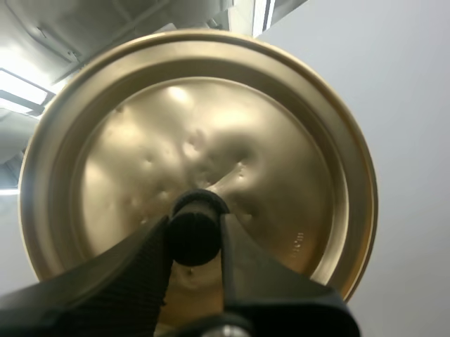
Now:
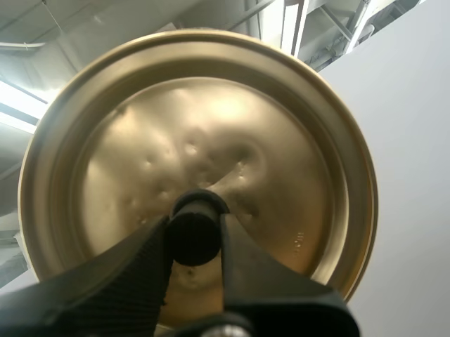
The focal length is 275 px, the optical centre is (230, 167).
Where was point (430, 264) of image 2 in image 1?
[395, 218]
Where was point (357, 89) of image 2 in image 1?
[329, 37]
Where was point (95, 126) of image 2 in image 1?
moved
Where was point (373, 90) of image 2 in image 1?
[346, 37]
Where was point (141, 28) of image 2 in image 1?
out of view
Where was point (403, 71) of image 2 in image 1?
[377, 16]
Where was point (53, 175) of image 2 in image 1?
moved
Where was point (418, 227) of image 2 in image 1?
[386, 182]
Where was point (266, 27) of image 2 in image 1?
out of view
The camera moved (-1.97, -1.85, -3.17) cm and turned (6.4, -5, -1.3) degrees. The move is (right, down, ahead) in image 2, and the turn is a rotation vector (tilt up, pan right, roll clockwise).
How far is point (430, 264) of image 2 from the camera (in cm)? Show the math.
Same point in image 1: (395, 218)
Lens distortion: small
Without the rotation = (395, 218) rotated by (-6.4, 5, 1.3) degrees = (433, 259)
Shift in y = 259 − 264 = -5 px, too small to triangulate
Depth by eye ≈ 36.0 cm
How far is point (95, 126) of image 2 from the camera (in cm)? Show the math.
Same point in image 1: it moved, so can't triangulate
Depth by eye ≈ 14.8 cm
